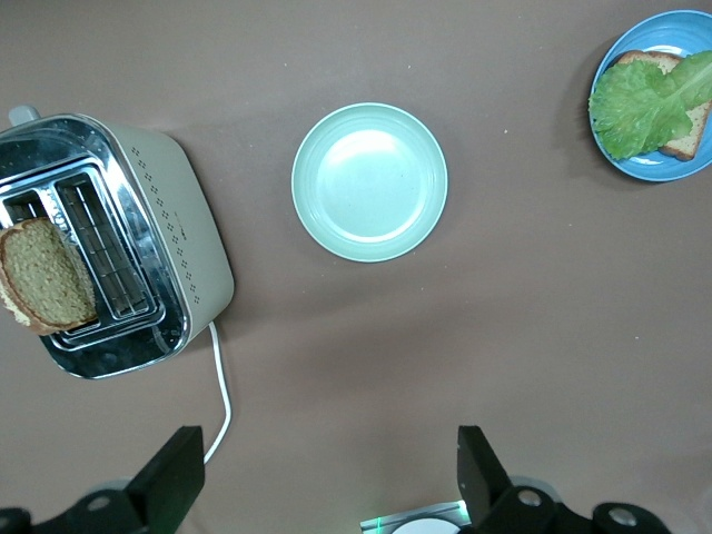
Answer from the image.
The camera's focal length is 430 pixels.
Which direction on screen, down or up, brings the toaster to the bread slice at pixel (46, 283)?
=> down
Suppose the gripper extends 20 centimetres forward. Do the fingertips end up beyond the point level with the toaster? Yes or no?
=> No.
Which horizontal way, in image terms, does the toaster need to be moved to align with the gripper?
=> right
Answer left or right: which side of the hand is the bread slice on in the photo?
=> left
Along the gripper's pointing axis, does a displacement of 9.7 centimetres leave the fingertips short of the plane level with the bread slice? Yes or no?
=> Yes.
